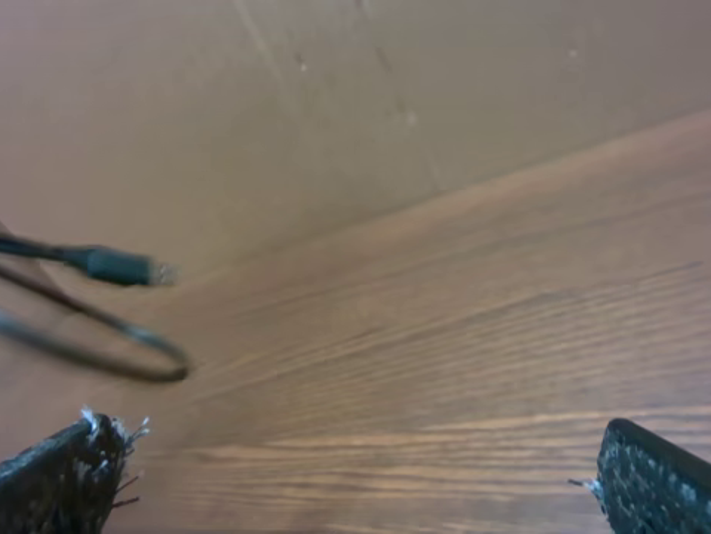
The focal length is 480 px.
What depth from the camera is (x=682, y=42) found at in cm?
47.3

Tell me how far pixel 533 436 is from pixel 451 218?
1.061ft

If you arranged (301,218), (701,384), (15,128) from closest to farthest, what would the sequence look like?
(701,384) → (301,218) → (15,128)

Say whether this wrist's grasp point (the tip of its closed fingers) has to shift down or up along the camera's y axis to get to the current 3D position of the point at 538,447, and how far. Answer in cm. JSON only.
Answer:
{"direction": "down", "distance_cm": 7.2}

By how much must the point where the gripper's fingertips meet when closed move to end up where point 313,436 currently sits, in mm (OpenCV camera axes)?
(-35, 98, 282)

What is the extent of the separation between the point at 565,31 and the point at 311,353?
1.395 feet

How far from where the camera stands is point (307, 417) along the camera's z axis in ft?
1.31

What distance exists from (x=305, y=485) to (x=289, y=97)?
0.47 m

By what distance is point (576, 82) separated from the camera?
0.52 m

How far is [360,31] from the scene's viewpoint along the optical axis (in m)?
0.55

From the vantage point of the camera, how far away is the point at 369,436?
0.35 meters

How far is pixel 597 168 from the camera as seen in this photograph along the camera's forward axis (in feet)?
1.66

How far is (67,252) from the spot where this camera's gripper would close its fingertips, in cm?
18.0

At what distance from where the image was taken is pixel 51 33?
66.1 cm

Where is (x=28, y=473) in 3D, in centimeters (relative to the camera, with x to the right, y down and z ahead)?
(-4.7, 3.0, 7.0)

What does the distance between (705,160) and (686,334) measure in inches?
8.73

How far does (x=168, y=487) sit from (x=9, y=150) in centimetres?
69.2

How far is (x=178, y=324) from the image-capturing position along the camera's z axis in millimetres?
701

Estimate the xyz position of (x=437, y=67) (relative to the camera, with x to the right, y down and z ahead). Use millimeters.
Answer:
(96, -231, 553)

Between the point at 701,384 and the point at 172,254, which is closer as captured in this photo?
the point at 701,384

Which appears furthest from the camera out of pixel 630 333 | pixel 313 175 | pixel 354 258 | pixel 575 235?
pixel 313 175

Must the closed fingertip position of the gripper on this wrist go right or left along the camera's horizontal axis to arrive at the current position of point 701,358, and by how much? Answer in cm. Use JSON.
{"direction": "right", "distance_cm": 20.1}

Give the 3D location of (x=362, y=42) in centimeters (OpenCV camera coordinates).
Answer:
(0.8, -26.2, 55.9)

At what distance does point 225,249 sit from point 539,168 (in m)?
0.50

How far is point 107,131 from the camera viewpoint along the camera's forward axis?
73.1 centimetres

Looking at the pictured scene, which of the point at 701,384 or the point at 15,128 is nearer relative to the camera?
the point at 701,384

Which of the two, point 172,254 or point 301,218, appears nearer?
point 301,218
